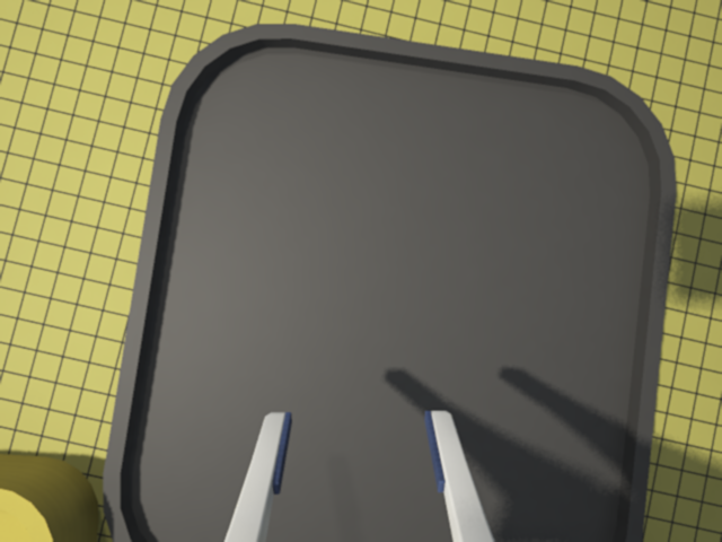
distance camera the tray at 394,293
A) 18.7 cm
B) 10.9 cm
A
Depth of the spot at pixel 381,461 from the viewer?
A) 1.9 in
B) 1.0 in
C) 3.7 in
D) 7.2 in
D
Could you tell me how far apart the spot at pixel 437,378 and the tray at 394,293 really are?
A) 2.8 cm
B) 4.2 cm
B
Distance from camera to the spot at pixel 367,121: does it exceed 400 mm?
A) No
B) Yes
A
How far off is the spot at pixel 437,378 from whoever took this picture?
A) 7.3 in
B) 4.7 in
A
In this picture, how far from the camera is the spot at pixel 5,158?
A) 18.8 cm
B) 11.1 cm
A
